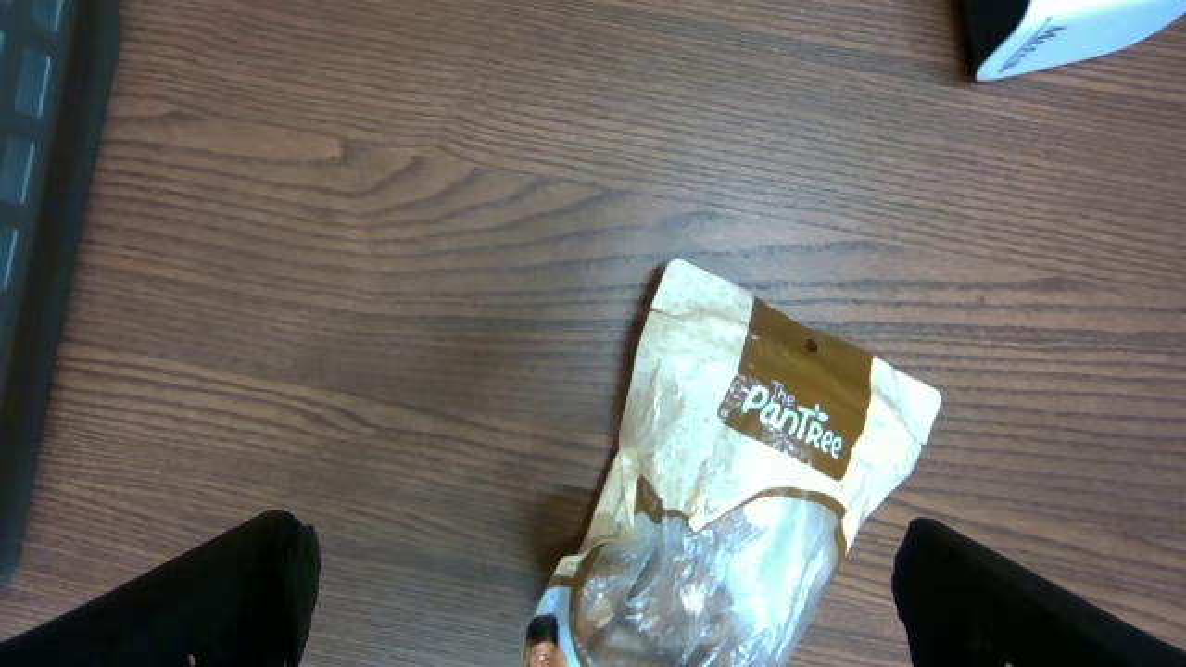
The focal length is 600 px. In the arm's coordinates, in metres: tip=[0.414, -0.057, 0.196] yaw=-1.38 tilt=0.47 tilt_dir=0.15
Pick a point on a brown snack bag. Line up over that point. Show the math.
Brown snack bag: at (775, 423)
Where the gripper would land: (584, 410)
Error right in the image ≈ 0.082 m
Error up in the image ≈ -0.002 m
Image right, in the arm's axes = (cos(yaw), sin(yaw)) = (cos(-1.38), sin(-1.38)) = (0.190, -0.982)
Image up, in the arm's axes = (-sin(yaw), cos(yaw)) = (0.982, 0.190)
Move = error right · image right + error up · image up = 0.082 · (0.190, -0.982) + (-0.002) · (0.982, 0.190) = (0.014, -0.081) m
Goal = tip + move = (0.414, -0.057) + (0.014, -0.081) = (0.428, -0.138) m
Length of the move = √(0.014² + (-0.081)²) = 0.082 m
Lined up already (within 0.02 m)? 0.082 ≥ 0.02, so no
